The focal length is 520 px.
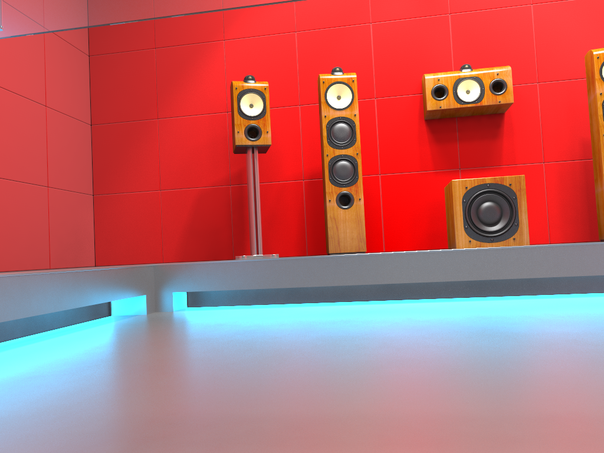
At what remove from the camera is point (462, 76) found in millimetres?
3093

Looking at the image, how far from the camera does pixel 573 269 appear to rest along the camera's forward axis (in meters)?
2.43

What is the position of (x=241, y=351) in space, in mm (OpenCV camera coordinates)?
(-171, 354, 1479)

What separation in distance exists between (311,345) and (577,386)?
74cm

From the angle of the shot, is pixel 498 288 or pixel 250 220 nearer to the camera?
pixel 498 288

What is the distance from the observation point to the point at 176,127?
11.8ft

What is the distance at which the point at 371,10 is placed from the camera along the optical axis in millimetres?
3427

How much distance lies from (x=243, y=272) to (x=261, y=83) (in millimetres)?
1100

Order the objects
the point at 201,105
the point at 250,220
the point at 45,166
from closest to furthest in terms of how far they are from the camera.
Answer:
1. the point at 250,220
2. the point at 45,166
3. the point at 201,105

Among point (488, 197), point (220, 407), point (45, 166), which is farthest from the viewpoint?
point (45, 166)

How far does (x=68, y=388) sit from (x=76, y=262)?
2499mm

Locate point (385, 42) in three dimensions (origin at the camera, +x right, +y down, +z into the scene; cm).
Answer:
(54, -120, 340)

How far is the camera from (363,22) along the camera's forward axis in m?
3.43

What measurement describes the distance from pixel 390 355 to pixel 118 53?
322cm

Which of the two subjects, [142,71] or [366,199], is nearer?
[366,199]

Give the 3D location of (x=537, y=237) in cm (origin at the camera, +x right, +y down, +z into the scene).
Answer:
(144, 7, 320)

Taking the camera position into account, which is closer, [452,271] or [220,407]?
[220,407]

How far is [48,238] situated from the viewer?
316 centimetres

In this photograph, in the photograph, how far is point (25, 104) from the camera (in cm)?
303

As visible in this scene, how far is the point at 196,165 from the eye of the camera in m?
3.57

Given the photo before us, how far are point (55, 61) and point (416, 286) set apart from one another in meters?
2.64

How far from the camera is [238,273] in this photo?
268 centimetres

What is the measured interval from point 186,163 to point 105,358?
89.2 inches
